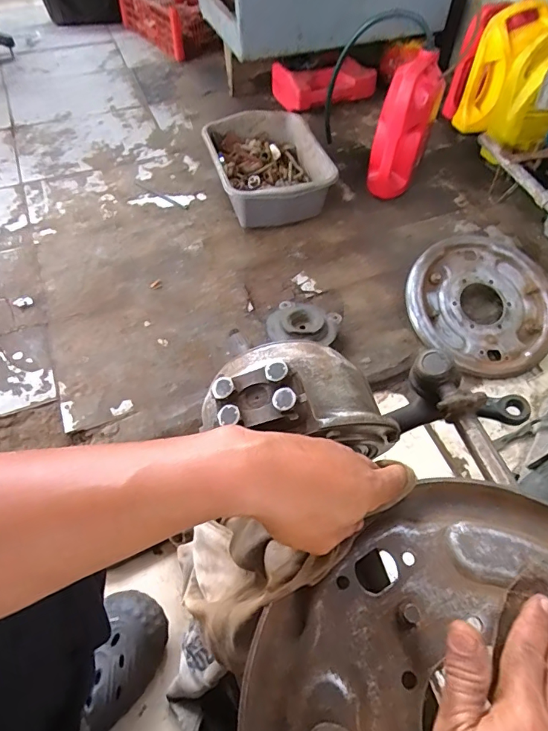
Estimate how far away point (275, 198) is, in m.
1.04
